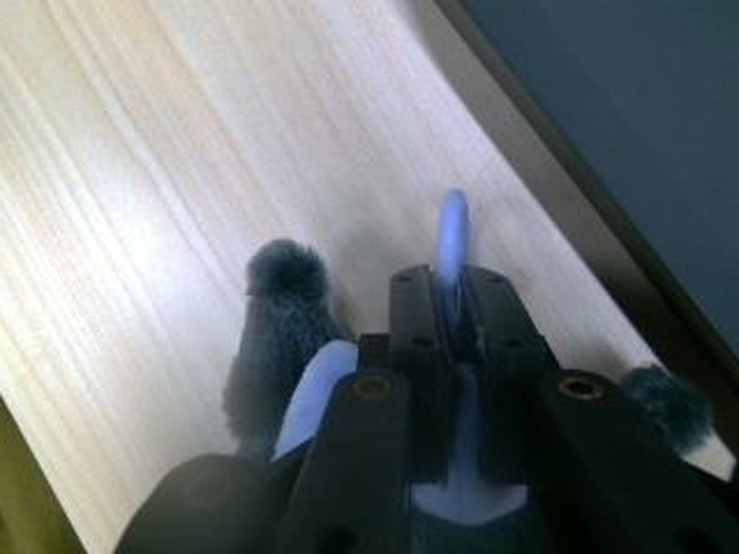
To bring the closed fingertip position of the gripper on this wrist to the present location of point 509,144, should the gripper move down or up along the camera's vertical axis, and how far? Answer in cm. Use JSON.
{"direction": "up", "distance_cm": 3.8}

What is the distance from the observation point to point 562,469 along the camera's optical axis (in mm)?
59

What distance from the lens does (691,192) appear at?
0.11 m

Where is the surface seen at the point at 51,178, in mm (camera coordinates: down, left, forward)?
(-29, 93, 154)

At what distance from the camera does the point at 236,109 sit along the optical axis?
0.14 metres

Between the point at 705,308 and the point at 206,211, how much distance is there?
12.7 cm

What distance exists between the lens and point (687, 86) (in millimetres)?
106

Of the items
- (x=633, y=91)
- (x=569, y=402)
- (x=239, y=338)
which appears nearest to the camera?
(x=569, y=402)

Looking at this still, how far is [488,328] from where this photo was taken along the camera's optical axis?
0.08m

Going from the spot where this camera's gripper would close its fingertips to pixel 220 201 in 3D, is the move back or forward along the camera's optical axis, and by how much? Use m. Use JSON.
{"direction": "forward", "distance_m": 0.028}

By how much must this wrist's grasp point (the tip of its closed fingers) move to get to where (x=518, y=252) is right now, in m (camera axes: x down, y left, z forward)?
(-0.012, -0.020, 0.007)

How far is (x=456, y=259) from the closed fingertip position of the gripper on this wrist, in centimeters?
1.1

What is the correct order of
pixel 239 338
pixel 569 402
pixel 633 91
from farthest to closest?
pixel 239 338
pixel 633 91
pixel 569 402

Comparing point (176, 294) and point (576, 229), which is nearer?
point (576, 229)

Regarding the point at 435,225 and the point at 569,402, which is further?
the point at 435,225

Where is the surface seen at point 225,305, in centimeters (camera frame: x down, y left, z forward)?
(0.8, 3.9, 14.1)

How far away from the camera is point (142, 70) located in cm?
14.4

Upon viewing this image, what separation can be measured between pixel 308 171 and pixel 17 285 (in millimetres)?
100

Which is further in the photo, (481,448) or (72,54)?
(72,54)

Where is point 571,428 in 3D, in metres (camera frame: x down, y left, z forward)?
(0.018, -0.025, 0.059)

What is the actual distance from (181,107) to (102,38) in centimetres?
3.2

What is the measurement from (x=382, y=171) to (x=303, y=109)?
2.7 cm

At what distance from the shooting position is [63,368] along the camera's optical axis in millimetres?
156

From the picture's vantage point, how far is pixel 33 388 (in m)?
0.16

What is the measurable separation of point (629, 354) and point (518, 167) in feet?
0.17

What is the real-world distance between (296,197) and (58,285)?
0.263 ft

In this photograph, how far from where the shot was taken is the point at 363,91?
5.01 inches
